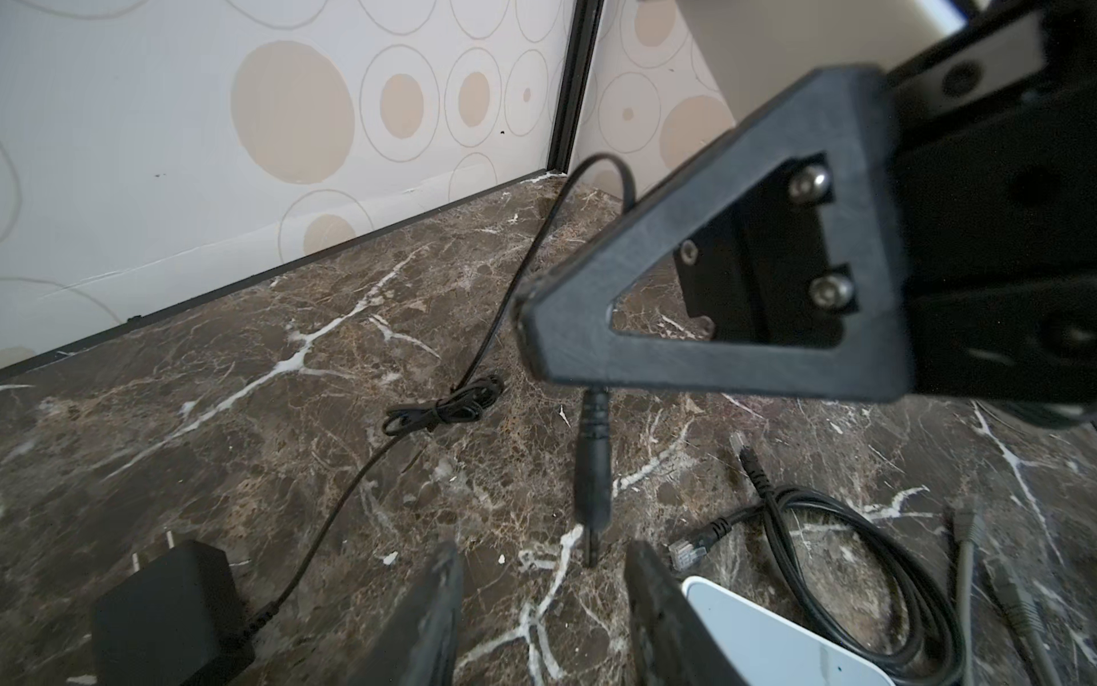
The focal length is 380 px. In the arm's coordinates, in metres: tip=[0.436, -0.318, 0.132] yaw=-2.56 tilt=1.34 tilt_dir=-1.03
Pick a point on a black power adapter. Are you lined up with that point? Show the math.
Black power adapter: pixel (172, 606)
Going straight down, the gripper lands at: (496, 683)
Error right in the picture ≈ -0.130 m
Error up in the picture ≈ 0.015 m
Picture right, in the arm's axes = (cos(yaw), sin(yaw)) = (cos(-2.56), sin(-2.56)) = (-0.836, -0.549)
Picture up, in the arm's axes = (-sin(yaw), cos(yaw)) = (0.549, -0.836)
Move = error right · picture right + error up · picture up = -0.130 · (-0.836, -0.549) + 0.015 · (0.549, -0.836) = (0.117, 0.059) m
New position = tip + move = (0.436, -0.318) + (0.117, 0.059) = (0.553, -0.259) m
Length of the move = √(0.117² + 0.059²) = 0.131 m
Lined up (within 0.02 m)? 0.131 ≥ 0.02, so no
